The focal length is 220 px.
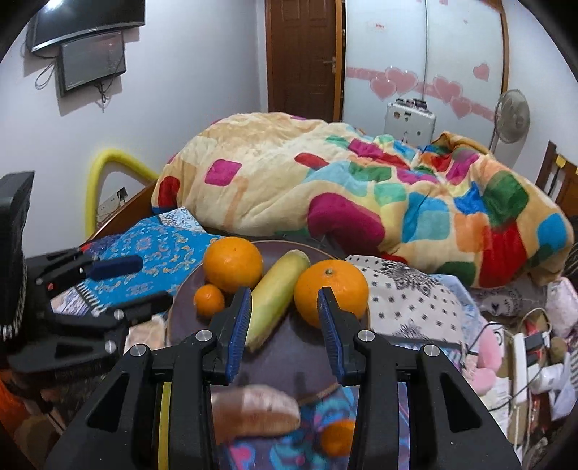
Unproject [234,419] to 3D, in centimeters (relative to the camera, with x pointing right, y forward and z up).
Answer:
(-3.0, 10.7, -11.5)

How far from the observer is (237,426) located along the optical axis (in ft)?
0.354

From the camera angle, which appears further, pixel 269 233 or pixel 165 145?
pixel 165 145

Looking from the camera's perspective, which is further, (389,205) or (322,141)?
(322,141)

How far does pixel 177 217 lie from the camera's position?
45.2 centimetres

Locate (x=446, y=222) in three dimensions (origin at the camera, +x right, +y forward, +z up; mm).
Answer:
(356, 389, 38)

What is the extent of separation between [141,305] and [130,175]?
1350mm

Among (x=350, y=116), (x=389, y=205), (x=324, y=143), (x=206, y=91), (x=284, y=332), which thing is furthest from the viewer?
(x=350, y=116)

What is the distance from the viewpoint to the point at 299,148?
0.644 meters

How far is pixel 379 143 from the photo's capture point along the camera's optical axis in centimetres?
81.9

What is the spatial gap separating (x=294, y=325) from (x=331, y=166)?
0.396 metres

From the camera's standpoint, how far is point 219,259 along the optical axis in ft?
0.698

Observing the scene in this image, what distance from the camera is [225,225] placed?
48.5cm

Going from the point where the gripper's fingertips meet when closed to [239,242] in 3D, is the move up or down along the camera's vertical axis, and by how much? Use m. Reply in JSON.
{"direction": "up", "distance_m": 0.034}

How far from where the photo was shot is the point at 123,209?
0.554 m

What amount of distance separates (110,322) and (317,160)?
0.583 meters

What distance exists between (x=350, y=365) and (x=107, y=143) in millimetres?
1395

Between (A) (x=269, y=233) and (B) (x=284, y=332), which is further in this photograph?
(A) (x=269, y=233)

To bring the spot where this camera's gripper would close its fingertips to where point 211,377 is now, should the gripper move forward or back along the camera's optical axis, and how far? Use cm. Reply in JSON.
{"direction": "back", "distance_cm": 6.9}

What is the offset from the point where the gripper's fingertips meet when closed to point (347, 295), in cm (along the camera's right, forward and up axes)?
(5.0, 3.8, -0.7)

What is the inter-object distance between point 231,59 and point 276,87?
75.8 centimetres

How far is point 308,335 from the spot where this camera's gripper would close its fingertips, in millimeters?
85

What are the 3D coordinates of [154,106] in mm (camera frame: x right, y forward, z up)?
(-831, 1081, 864)

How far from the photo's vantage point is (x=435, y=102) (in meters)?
1.234

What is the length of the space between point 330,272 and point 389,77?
6.323 ft

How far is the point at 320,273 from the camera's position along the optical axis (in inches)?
7.27

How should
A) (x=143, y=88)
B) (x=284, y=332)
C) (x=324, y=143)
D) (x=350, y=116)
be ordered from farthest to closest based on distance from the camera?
(x=350, y=116) → (x=143, y=88) → (x=324, y=143) → (x=284, y=332)
